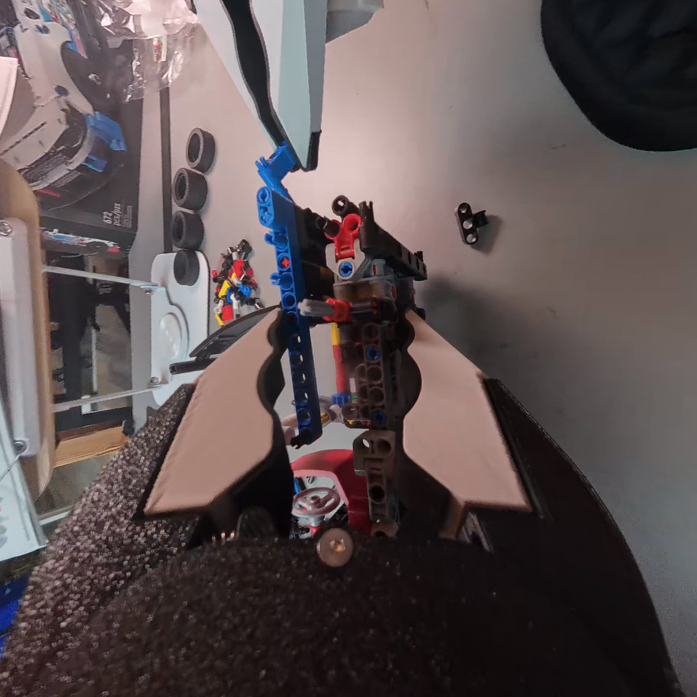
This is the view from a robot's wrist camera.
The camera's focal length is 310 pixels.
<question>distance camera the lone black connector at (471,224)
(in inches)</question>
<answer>~7.1 inches</answer>
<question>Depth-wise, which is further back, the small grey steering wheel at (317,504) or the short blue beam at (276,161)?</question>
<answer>the small grey steering wheel</answer>
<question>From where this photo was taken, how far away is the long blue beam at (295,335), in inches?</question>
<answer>~5.0 inches</answer>
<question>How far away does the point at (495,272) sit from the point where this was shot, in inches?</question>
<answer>~7.1 inches</answer>
